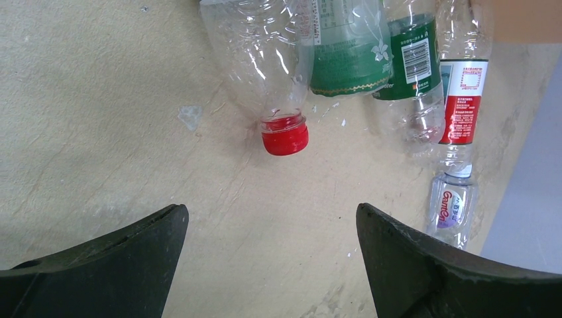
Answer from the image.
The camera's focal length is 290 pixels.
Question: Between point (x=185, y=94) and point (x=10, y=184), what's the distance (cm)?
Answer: 10.2 centimeters

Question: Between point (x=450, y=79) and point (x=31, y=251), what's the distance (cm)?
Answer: 38.3 centimeters

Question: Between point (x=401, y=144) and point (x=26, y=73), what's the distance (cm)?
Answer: 31.1 centimeters

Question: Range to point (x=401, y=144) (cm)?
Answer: 31.5 centimeters

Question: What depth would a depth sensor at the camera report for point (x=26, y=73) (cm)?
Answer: 13.8 centimeters

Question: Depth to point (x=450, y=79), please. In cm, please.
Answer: 30.9 centimeters

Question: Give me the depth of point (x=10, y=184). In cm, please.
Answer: 14.5 centimeters

